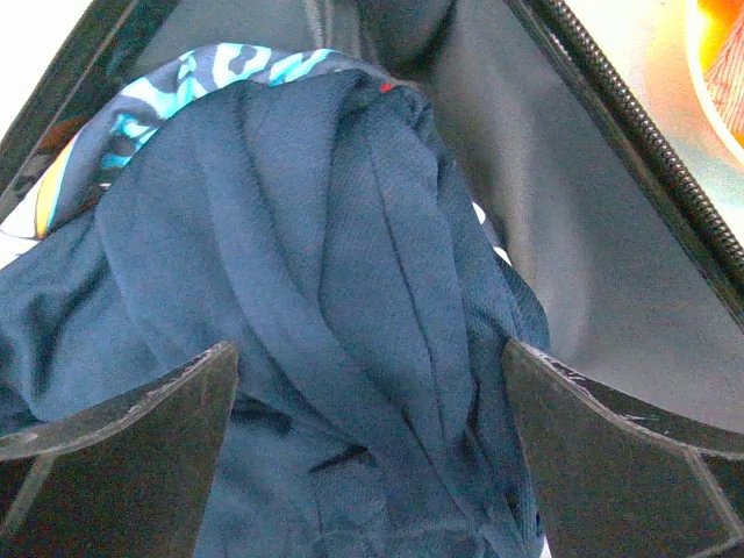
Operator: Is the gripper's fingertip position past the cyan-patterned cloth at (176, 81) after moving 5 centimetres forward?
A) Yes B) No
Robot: B) No
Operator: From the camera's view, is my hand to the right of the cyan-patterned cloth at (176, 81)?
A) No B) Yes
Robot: B) Yes
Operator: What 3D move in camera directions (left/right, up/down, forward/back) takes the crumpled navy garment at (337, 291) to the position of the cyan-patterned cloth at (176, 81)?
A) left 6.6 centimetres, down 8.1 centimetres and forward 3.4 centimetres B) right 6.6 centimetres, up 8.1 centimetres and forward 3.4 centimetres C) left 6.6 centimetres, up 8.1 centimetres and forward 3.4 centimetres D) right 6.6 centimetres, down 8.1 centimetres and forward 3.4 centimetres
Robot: C) left 6.6 centimetres, up 8.1 centimetres and forward 3.4 centimetres
